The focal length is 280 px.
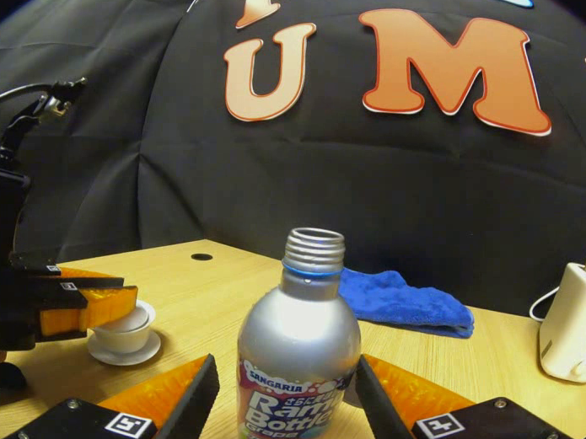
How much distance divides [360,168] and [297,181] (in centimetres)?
13.6

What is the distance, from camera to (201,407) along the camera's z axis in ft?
0.310

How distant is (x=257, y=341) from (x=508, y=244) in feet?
1.553

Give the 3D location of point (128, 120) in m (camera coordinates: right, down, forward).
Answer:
(-0.494, -0.360, 0.662)

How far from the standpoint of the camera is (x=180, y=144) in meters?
0.655

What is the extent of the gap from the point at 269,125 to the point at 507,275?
0.579 m

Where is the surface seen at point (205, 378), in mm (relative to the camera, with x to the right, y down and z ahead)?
(-45, 92, 111)

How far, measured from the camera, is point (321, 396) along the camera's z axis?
9.5 centimetres

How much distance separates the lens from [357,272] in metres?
0.490

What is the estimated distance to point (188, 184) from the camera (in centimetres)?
66.4

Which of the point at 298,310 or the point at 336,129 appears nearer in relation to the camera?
the point at 298,310

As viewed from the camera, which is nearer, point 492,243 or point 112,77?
point 492,243

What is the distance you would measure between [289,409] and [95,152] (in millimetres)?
886

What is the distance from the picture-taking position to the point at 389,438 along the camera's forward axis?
6.6cm

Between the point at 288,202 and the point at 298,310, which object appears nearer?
the point at 298,310

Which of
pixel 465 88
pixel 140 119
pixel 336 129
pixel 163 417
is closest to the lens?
pixel 163 417

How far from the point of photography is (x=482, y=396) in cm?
18.8

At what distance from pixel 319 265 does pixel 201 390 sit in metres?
0.092

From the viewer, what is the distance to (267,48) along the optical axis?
51.9 cm

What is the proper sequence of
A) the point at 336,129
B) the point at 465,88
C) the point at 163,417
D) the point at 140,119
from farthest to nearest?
the point at 140,119 > the point at 336,129 > the point at 465,88 > the point at 163,417

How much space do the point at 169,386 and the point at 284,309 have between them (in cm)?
7.3

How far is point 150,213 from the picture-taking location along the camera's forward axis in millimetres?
715

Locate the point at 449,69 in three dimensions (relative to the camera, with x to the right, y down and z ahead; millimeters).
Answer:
(267, -300, 335)
